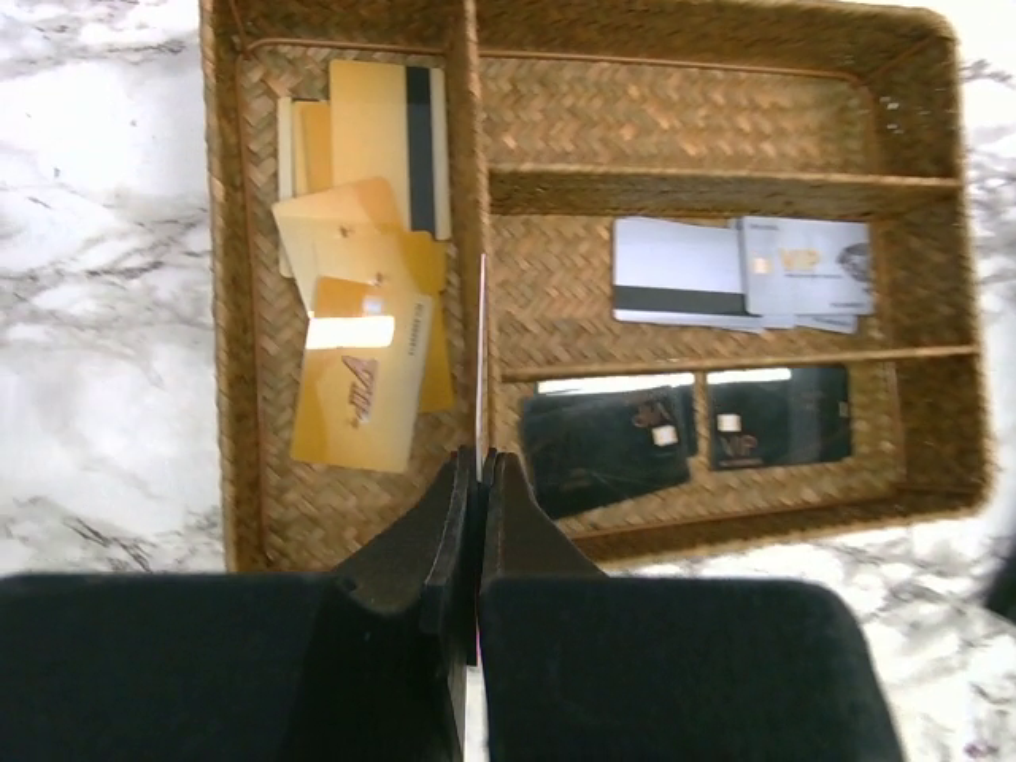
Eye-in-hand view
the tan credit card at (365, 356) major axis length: 84 mm
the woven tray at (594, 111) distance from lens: 325 mm
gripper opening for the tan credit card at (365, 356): 53 mm
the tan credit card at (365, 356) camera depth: 288 mm
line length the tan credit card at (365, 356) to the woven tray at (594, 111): 175 mm
